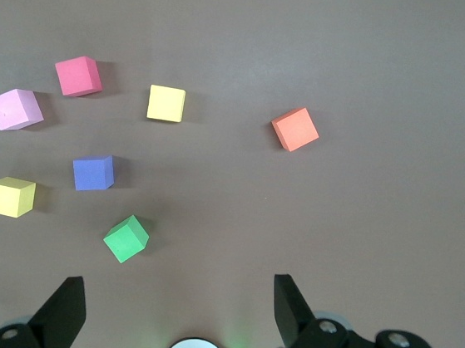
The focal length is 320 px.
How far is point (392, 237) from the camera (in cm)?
68.7
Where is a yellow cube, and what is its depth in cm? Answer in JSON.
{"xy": [11, 195], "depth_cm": 62.4}
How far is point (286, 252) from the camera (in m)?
0.698
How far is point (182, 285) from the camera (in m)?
0.716
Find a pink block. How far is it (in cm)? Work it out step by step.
Location: (79, 79)
Opposite edges: (60, 81), (97, 72)
Apparent span = √((97 - 60)² + (81 - 72)²) = 38 px
Actual span ≈ 7.1 cm
Distance = focal length × actual span / apparent span = 320 × 7.1 / 38 = 59.8 cm
